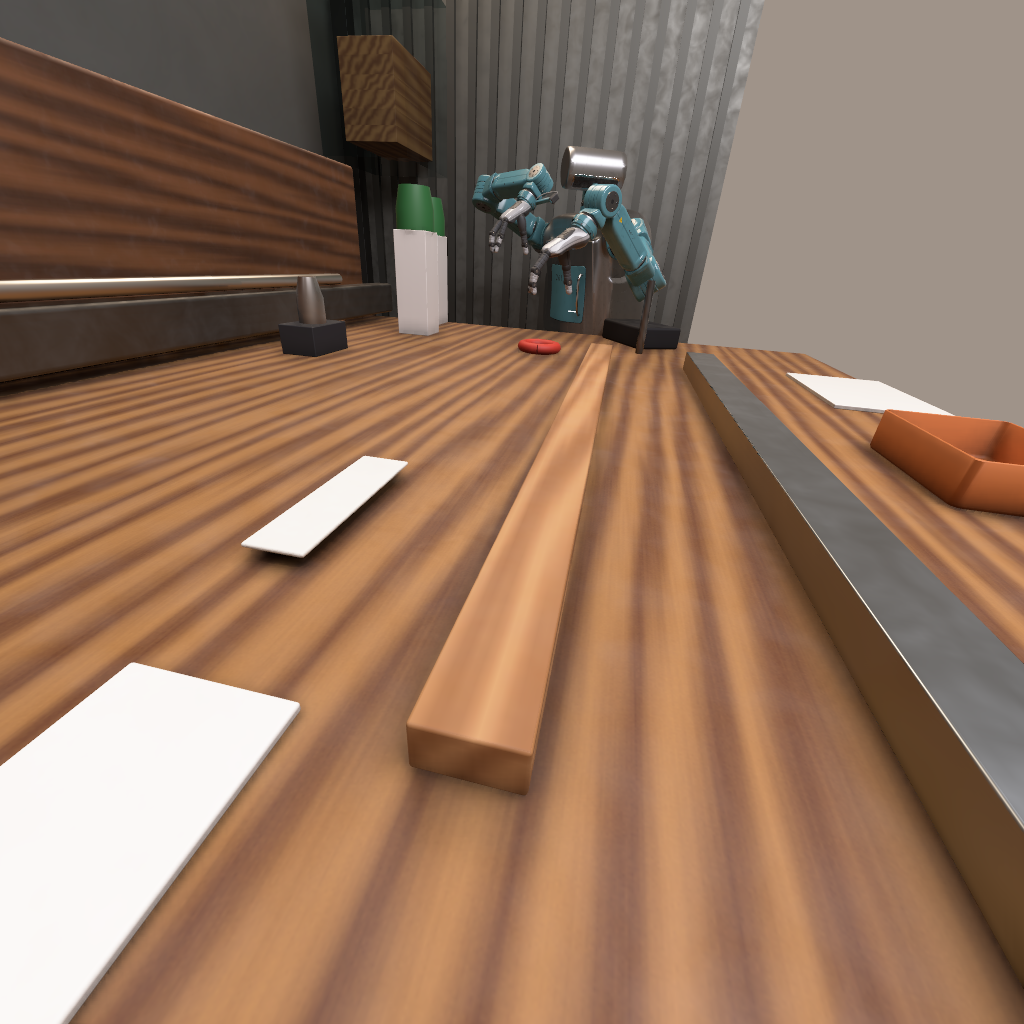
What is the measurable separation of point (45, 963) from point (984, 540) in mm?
660

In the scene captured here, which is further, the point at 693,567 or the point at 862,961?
the point at 693,567

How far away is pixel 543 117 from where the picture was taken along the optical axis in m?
2.02

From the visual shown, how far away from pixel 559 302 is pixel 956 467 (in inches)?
59.45

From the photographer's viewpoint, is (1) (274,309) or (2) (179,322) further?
(1) (274,309)

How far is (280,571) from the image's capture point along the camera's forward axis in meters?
0.33

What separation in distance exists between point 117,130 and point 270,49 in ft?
4.55

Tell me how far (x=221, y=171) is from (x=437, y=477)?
1055 mm

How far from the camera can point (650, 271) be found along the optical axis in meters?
1.24

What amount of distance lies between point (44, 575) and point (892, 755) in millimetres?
514

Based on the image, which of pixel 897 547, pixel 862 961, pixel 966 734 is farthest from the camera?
pixel 897 547

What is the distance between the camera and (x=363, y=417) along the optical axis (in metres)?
0.65

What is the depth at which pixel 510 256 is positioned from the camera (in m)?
2.27

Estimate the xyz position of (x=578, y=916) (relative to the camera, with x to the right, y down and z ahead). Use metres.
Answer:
(0.024, 0.144, 0.165)

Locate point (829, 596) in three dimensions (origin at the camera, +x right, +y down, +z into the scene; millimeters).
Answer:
(211, 56, 308)

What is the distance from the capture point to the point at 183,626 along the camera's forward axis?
277 mm

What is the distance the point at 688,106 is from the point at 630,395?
6.111 ft

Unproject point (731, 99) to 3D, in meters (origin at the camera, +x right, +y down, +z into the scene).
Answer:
(0.883, -1.659, 1.861)

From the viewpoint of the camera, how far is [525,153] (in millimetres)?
2088

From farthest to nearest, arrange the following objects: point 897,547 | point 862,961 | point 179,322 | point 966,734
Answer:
point 179,322 → point 897,547 → point 966,734 → point 862,961

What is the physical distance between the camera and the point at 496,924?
161 mm

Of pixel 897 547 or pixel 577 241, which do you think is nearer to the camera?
pixel 897 547

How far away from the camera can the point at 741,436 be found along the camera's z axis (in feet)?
1.82
